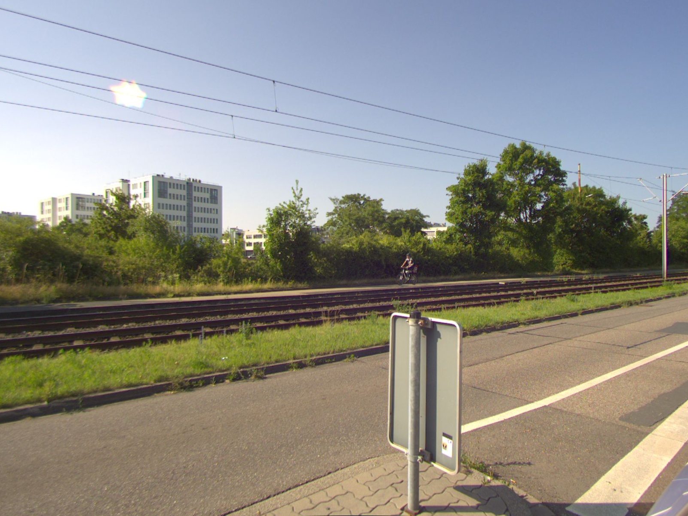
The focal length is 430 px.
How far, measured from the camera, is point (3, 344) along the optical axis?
28.8 ft

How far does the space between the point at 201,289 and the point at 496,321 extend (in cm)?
1568

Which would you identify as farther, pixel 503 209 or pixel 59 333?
pixel 503 209

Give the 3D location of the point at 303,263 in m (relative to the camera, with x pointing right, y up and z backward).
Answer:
(-2.34, -0.31, -25.13)

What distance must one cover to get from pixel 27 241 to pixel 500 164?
3545cm

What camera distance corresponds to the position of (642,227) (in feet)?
161

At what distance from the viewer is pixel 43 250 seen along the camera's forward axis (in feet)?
62.7

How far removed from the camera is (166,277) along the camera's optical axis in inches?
875

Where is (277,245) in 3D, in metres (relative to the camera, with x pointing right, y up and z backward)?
(-3.73, 0.69, -24.37)

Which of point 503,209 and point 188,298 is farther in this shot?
point 503,209

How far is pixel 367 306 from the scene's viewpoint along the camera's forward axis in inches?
539

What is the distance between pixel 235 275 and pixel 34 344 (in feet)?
54.2

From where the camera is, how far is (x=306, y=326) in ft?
35.0

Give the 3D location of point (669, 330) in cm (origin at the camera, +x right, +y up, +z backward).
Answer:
(680, -147, -870)

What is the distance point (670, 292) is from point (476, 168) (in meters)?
18.8

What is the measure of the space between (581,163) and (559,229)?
8.55 metres

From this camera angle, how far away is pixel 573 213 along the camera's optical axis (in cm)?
3839

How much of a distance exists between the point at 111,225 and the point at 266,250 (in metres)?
18.9

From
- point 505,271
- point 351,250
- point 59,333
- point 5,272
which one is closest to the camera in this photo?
point 59,333

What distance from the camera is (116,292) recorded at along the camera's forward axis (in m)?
19.1

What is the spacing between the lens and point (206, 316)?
1281 centimetres

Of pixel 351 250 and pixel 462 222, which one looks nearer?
pixel 351 250

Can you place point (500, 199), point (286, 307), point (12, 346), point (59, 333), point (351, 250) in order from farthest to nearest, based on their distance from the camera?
point (500, 199) > point (351, 250) > point (286, 307) > point (59, 333) > point (12, 346)
